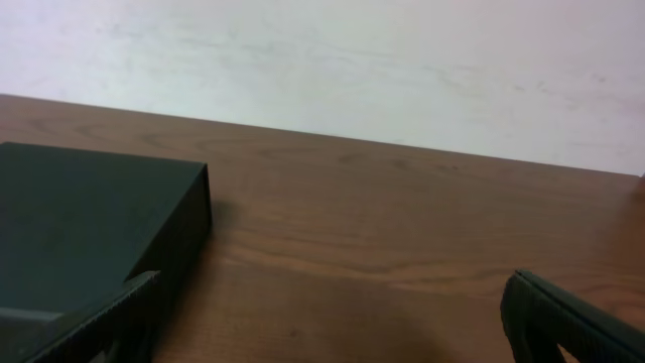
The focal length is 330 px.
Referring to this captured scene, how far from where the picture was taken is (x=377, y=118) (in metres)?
0.576

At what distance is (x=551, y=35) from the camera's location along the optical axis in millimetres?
495

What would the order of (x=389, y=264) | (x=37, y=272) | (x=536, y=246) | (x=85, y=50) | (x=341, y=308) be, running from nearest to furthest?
(x=37, y=272) → (x=341, y=308) → (x=389, y=264) → (x=536, y=246) → (x=85, y=50)

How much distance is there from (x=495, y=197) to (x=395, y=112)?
0.210 metres

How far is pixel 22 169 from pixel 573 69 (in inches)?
28.48

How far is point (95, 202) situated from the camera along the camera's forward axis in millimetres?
254

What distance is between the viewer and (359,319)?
285 millimetres

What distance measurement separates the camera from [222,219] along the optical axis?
1.251ft

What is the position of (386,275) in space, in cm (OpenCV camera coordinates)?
(6.8, 9.7, 33.2)

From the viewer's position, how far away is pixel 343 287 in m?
0.313

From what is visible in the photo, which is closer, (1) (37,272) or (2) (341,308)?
(1) (37,272)

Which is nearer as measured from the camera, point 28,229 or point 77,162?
point 28,229

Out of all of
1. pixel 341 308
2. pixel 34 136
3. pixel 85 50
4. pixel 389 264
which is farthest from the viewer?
pixel 85 50

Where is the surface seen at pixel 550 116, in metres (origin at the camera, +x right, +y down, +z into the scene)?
(0.395, -0.109, 0.553)

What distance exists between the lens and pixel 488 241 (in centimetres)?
39.5

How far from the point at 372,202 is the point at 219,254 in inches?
8.29

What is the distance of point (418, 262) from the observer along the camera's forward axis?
0.353 m

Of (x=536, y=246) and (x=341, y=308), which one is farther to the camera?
(x=536, y=246)

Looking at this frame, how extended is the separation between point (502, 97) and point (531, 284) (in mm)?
553

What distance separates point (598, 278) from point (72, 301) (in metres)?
0.482

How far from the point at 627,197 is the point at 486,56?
1.069 ft

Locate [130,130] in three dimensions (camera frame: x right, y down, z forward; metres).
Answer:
(-0.321, -0.084, 0.552)

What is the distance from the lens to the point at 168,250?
256 millimetres
